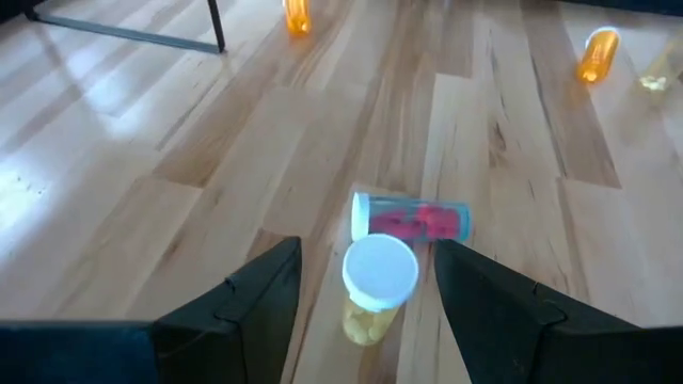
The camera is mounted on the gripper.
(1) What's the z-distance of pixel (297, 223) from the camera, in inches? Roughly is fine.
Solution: That's 8 in.
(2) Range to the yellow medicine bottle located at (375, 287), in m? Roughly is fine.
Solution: Roughly 0.12 m from the viewpoint.
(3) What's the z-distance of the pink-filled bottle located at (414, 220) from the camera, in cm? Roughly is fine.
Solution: Around 19 cm.
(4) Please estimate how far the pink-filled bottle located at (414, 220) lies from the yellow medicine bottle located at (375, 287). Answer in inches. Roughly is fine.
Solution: About 3 in apart.
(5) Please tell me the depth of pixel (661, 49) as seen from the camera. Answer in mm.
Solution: It's 356 mm away.
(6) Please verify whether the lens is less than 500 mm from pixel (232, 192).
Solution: yes
